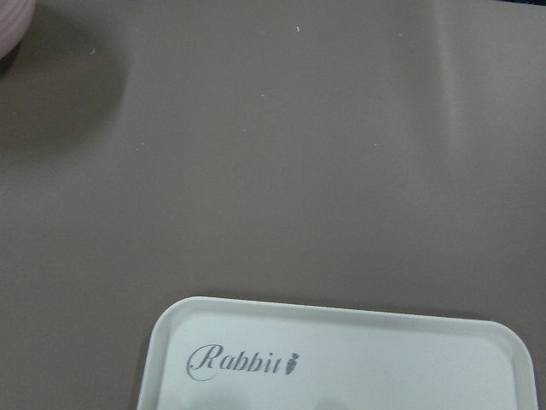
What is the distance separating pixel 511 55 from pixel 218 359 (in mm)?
445

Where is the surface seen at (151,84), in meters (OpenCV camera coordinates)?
(-0.122, -0.123, 0.397)

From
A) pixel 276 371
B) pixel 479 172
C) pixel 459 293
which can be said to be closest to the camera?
pixel 276 371

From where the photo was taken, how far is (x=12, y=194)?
1.143 feet

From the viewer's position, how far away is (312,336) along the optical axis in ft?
1.063

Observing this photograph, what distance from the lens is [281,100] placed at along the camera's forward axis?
1.318 feet

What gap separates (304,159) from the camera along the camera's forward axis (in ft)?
1.249

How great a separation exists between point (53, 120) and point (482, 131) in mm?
424

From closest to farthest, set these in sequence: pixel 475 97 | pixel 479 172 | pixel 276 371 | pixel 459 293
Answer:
pixel 276 371 < pixel 459 293 < pixel 479 172 < pixel 475 97

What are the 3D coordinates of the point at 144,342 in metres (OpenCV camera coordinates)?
(-0.102, 0.107, 0.315)

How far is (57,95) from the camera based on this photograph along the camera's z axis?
0.385 m

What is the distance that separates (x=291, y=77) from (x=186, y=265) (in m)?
0.219

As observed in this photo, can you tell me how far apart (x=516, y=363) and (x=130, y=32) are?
0.477 meters

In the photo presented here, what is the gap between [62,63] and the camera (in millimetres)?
398

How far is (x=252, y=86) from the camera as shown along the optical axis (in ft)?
1.328

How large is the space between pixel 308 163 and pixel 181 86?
15.0cm

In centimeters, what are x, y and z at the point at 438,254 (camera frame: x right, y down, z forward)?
(14.9, 4.3, 35.7)

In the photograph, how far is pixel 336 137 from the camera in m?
0.391

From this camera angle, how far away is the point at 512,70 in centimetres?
43.6

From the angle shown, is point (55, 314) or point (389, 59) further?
point (389, 59)

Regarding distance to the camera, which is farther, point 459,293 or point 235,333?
point 459,293

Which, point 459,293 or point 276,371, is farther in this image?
point 459,293

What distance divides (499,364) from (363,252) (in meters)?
0.142
